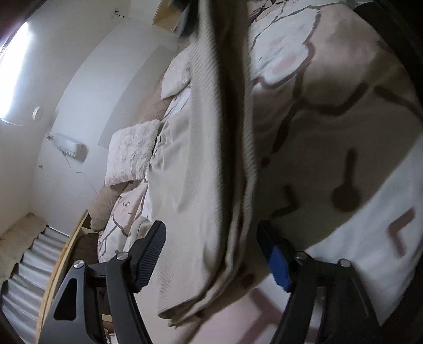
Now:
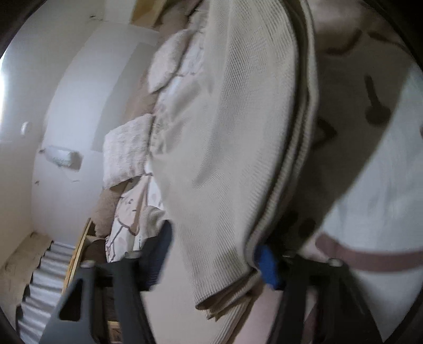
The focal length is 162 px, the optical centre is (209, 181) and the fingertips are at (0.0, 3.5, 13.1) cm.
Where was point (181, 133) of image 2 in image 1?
[178, 155]
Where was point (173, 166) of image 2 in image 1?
[166, 186]
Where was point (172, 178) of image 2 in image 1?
[163, 198]
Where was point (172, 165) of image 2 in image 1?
[165, 185]
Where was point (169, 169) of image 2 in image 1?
[162, 188]
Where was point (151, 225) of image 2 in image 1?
[141, 234]
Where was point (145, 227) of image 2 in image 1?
[135, 235]
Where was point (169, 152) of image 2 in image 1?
[165, 169]
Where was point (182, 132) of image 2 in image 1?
[178, 154]
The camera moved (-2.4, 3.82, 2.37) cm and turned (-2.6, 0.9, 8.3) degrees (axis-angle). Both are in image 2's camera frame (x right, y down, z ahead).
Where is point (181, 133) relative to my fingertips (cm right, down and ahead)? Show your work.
In image 1: (178, 155)
Lens distortion: too large to triangulate
Depth ≈ 31.3 cm
Right of the camera ≈ -5.7 cm
Down from the camera ≈ -9.5 cm
Offset = (right, down, depth) − fingertips = (-5.7, -9.5, 31.3) − (0.0, 3.5, 13.1) = (-5.7, -13.0, 18.2) cm
If I closed now, would that point be between the fingertips? no
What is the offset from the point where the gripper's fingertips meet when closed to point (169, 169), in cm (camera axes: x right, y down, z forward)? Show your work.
In image 1: (162, 188)
Lens distortion: small
Without the rotation = (162, 188) rotated by (2.6, -0.9, -8.3) degrees = (160, 188)
Shift in y = 188 − 169 = 19 px
Pixels from centre = 188 − 181 = 7 px
Depth = (focal length × move down − pixels from centre × move ahead) / shift = (162 × 3.82 − 7 × 2.37) / 19 = (618.84 − 16.59) / 19 = 602.25 / 19 = 31.7 cm
Right of the camera ≈ -8.2 cm
Down from the camera ≈ -2.3 cm
Offset = (right, down, depth) − fingertips = (-8.2, -2.3, 31.7) − (0.0, 3.5, 13.1) = (-8.2, -5.8, 18.6) cm
If I closed now, would that point be between the fingertips? no
